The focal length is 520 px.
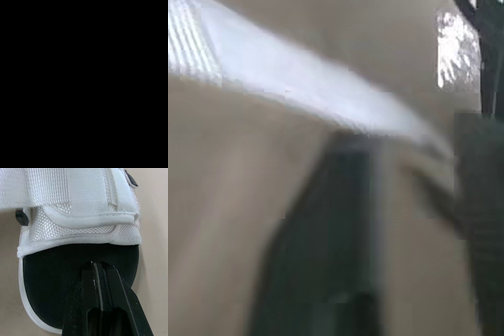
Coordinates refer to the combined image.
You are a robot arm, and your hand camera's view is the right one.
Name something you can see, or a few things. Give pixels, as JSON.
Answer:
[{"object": "white strap", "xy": [213, 40]}]

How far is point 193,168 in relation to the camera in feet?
0.499

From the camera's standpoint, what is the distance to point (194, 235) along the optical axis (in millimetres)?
144

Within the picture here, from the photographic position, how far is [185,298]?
0.443ft

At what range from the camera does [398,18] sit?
245 mm

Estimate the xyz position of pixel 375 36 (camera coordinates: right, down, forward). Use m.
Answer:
(0.018, -0.059, 0.228)

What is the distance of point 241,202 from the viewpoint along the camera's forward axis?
15.5 cm

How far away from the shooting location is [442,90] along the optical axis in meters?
0.235

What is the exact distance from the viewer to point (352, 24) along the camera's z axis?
0.225 meters

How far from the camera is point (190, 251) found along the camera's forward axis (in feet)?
0.464
